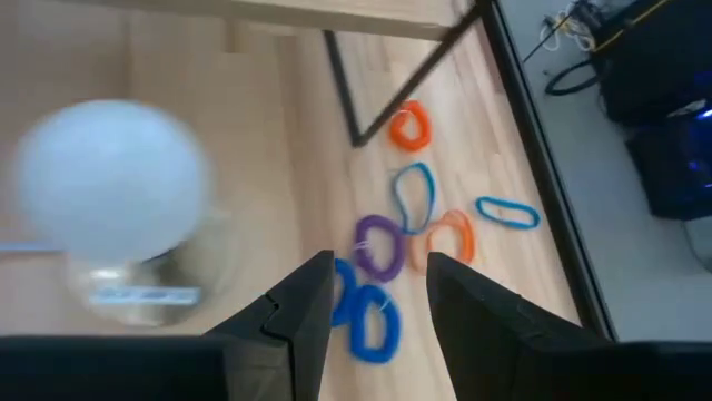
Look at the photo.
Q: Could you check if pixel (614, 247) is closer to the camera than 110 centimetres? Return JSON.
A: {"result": false}
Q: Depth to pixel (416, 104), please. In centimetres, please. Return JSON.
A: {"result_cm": 36.5}
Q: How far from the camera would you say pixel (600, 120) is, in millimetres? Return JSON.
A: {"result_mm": 1995}
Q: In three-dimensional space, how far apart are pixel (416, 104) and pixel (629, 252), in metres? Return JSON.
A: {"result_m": 1.891}
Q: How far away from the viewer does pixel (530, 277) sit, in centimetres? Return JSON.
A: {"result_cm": 35.5}
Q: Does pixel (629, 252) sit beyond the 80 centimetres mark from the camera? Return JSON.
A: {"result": true}
